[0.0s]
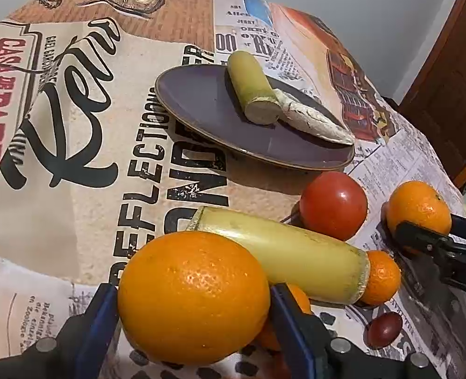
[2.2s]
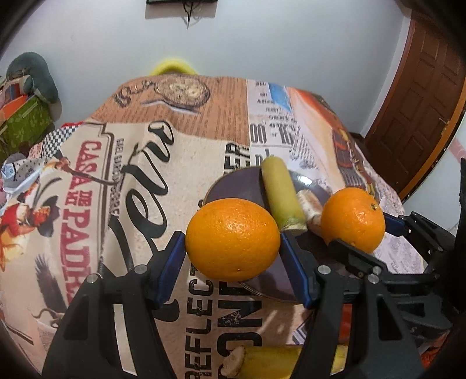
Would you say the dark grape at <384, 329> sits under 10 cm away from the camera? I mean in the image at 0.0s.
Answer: no
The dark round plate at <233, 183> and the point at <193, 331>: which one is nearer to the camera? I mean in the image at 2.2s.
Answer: point at <193, 331>
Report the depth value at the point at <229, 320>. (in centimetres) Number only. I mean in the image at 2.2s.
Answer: 12.9
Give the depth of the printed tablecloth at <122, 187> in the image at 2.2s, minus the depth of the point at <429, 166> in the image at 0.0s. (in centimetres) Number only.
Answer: -16.6
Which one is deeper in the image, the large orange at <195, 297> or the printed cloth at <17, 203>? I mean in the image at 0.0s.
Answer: printed cloth
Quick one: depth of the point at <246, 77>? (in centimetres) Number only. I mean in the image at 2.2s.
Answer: 106.3
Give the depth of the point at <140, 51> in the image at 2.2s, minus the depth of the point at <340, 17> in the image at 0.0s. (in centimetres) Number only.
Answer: -61.7
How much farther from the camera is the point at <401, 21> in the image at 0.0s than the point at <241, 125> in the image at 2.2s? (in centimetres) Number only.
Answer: 109.3
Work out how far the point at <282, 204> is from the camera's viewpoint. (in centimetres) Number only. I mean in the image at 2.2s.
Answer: 19.1
